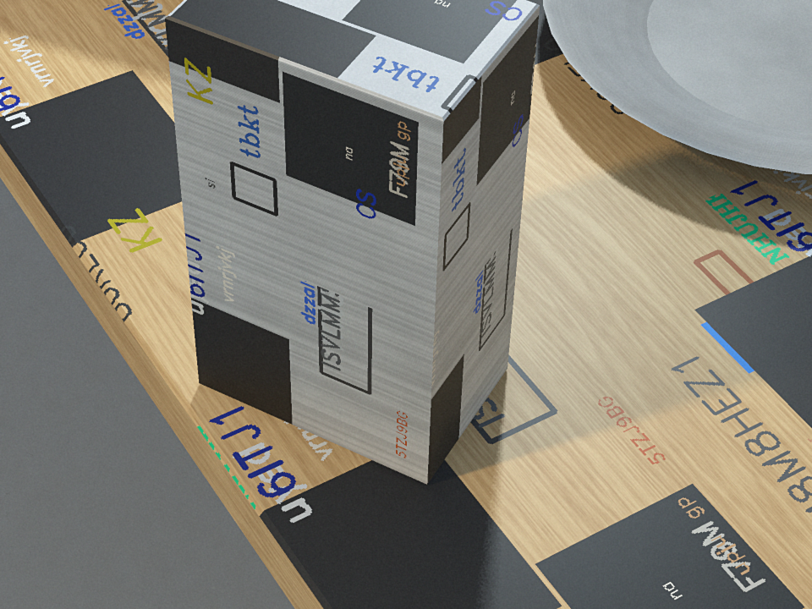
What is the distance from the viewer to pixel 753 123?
0.78m

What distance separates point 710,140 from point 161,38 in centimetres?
24.8

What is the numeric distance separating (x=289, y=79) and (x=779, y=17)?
355mm

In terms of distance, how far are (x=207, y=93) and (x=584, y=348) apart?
0.20 metres

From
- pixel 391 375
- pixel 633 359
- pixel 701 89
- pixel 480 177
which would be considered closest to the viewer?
pixel 480 177

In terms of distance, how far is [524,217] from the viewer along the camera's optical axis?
74.3 cm

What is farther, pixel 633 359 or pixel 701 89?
pixel 701 89

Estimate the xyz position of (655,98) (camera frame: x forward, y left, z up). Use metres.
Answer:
(0.777, -0.106, 0.087)

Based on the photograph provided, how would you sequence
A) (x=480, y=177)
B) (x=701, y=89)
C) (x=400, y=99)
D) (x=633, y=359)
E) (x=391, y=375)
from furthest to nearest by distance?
(x=701, y=89) > (x=633, y=359) > (x=391, y=375) > (x=480, y=177) > (x=400, y=99)

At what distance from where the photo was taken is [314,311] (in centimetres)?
61.4

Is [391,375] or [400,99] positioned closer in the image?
[400,99]

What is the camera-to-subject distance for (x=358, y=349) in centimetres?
61.6

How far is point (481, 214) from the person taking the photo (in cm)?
58.9

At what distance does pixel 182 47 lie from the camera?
1.841 feet

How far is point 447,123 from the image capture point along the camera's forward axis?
20.82 inches

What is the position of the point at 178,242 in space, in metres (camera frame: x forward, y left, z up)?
(0.729, 0.090, 0.025)

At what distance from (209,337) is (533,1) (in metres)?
0.27

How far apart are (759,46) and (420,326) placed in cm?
29.7

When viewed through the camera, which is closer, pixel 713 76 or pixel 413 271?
pixel 413 271

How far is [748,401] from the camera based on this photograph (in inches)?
26.66

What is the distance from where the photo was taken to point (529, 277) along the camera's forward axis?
71.9cm

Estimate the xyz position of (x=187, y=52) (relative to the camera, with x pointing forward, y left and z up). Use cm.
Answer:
(56.1, 6.7, 7.7)

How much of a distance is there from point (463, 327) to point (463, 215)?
56 millimetres
